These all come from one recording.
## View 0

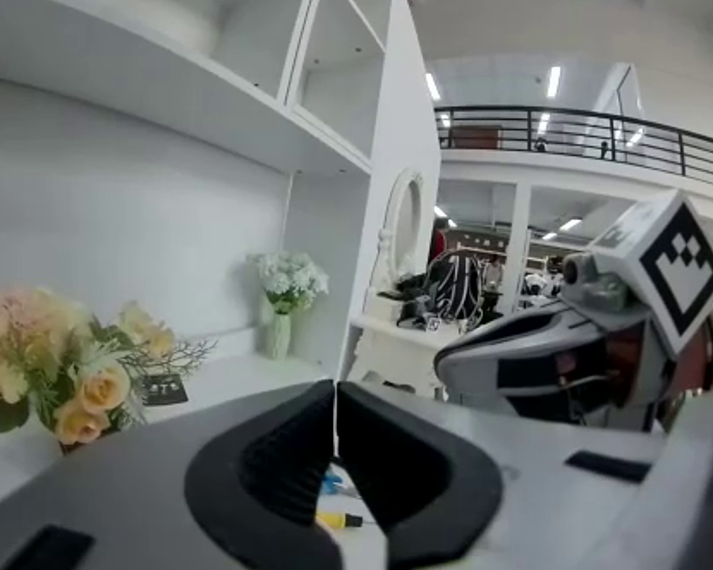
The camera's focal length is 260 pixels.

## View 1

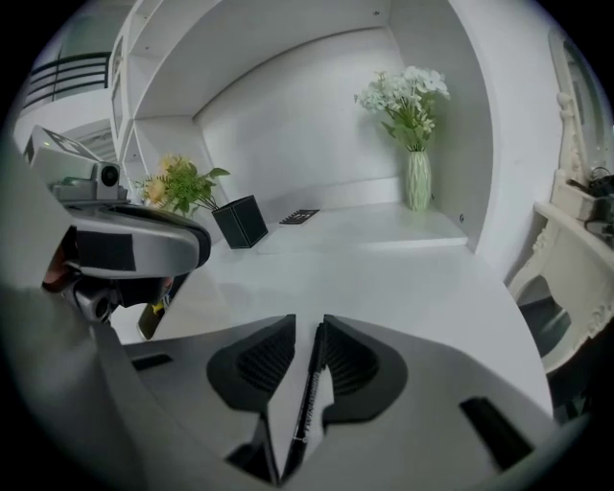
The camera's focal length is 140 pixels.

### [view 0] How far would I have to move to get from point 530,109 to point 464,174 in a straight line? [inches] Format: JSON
{"value_in": 66.8}

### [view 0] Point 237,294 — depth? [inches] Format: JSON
{"value_in": 24.0}

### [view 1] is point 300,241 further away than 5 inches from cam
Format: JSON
{"value": true}

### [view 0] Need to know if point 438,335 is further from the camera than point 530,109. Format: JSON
{"value": false}

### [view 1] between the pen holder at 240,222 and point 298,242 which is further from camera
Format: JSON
{"value": "pen holder at 240,222"}

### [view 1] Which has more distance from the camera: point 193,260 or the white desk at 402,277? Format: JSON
{"value": "white desk at 402,277"}

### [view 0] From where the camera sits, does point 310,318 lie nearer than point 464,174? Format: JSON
{"value": true}

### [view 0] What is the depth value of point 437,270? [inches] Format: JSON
{"value_in": 55.9}

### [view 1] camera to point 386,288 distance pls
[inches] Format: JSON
{"value_in": 6.4}

